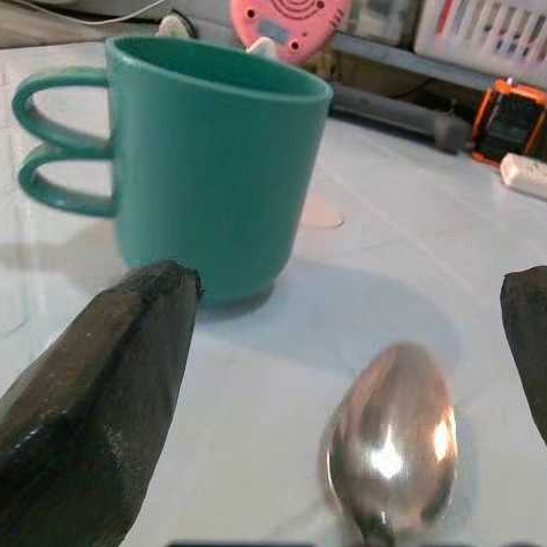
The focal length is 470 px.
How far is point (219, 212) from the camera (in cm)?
16.4
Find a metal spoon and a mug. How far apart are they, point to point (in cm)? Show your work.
Metal spoon: pixel (390, 443), depth ≈ 14.2 cm
Mug: pixel (210, 160), depth ≈ 15.2 cm
Difference across the image ≈ 10.6 cm
Depth difference = 15.2 - 14.2 = 1.0 cm
Total distance = √(difference across the image² + depth difference²) = √(10.6² + 1.0²) = 10.6 cm
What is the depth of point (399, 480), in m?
0.13
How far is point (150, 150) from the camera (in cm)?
15.5
